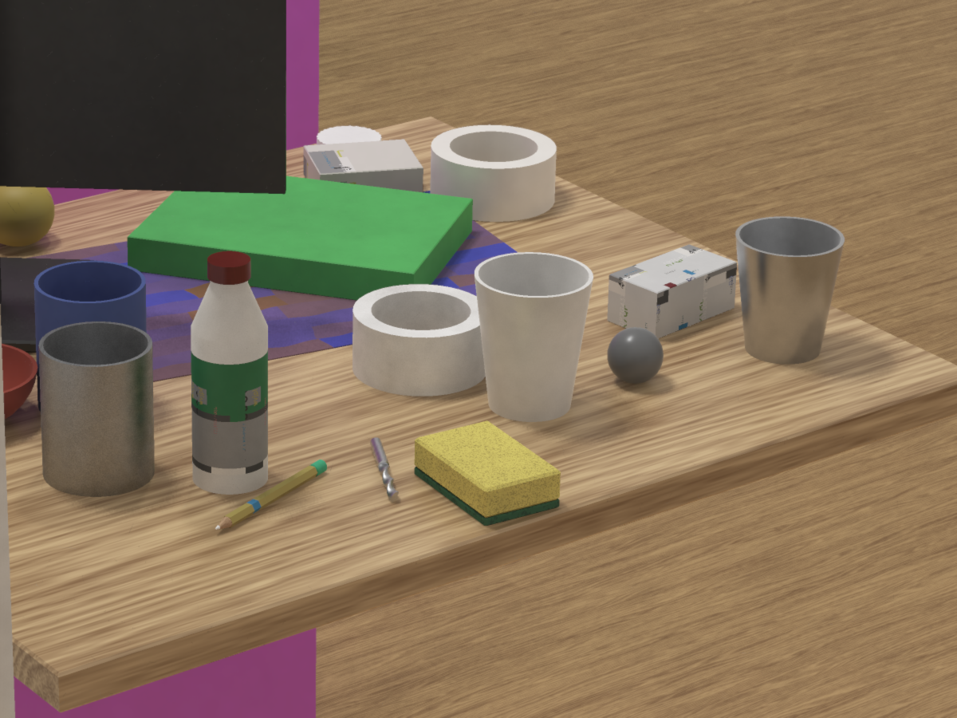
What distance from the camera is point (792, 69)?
221.65 inches

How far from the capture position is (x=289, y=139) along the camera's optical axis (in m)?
3.269

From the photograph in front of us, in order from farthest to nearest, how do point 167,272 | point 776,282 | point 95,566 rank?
1. point 167,272
2. point 776,282
3. point 95,566

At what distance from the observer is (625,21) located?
5.842 meters

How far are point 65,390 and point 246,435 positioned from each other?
12.9 cm

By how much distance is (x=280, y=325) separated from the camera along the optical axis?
8.710 feet

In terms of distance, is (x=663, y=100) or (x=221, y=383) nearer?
(x=221, y=383)

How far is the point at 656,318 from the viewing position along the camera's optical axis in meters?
2.641

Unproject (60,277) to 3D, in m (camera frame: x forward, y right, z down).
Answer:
(2.502, -0.309, -0.060)

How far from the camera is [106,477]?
2.368 meters

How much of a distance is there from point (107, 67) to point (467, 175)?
392mm

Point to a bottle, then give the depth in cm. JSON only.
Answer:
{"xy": [229, 381], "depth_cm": 234.6}

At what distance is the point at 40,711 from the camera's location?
3.319 m

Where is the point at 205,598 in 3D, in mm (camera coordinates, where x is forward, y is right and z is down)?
(2238, -181, 159)

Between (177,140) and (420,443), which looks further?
(177,140)

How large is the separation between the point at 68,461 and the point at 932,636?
1688 mm

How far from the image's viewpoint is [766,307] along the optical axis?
2.591 meters

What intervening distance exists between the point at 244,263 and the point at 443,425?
242 mm
